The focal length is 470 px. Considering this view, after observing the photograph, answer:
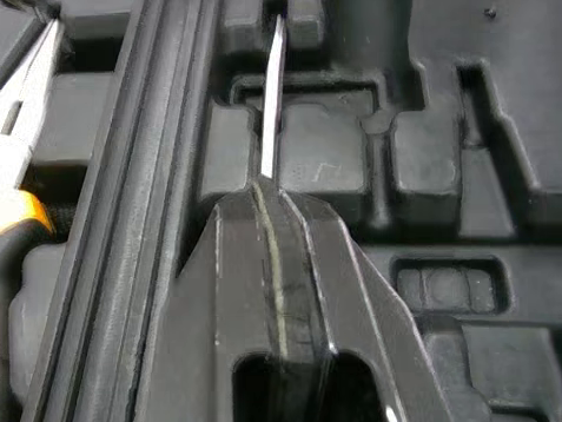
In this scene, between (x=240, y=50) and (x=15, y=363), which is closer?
(x=15, y=363)

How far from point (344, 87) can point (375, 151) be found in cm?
3.1

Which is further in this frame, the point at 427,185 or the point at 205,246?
the point at 427,185

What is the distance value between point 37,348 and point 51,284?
1.4cm

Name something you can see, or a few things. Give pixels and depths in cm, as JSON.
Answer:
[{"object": "thin screwdriver", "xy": [272, 92], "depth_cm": 12.7}]

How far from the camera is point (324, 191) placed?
0.358ft

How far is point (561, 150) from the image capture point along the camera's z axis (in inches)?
4.46

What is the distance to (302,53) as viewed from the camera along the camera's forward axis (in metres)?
0.143

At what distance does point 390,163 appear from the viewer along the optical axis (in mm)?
115

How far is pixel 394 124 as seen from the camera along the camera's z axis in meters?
0.120

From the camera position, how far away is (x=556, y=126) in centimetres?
11.7

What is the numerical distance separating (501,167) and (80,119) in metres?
0.108

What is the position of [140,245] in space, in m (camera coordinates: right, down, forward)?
(-0.030, 0.007, 0.098)

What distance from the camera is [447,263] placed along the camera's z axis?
11.3 cm

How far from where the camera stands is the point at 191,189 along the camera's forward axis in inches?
4.18

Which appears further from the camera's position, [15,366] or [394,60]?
[394,60]

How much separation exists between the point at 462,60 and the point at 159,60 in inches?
3.25

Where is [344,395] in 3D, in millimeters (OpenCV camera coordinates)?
(8, 23, 58)
